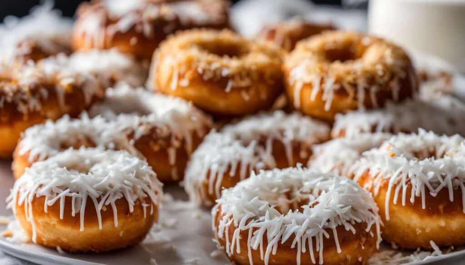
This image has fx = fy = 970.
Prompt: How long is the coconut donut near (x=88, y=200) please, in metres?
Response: 0.080 m.

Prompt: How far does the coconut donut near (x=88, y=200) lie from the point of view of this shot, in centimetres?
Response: 50.5 cm.

